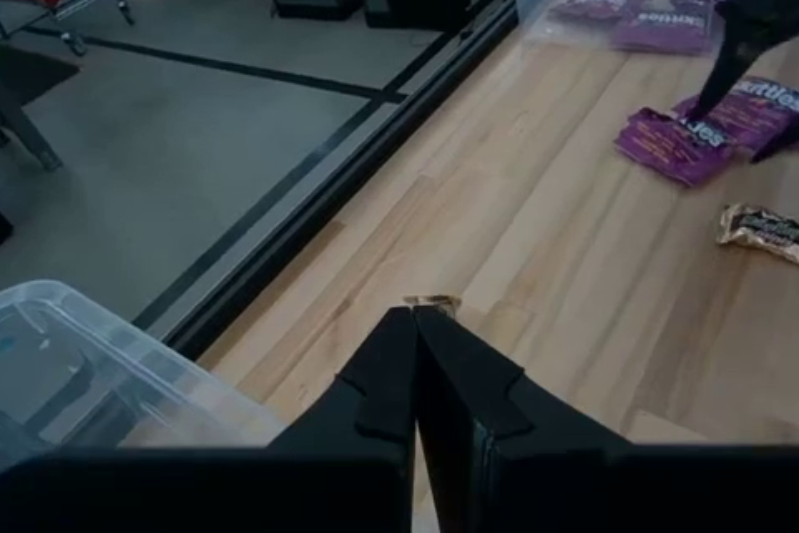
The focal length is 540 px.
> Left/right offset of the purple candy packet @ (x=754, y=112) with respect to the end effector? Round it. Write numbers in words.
twenty-eight centimetres to the right
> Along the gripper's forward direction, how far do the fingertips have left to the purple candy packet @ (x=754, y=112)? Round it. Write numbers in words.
thirty-one centimetres
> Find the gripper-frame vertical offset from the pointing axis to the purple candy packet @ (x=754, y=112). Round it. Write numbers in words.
one centimetre up
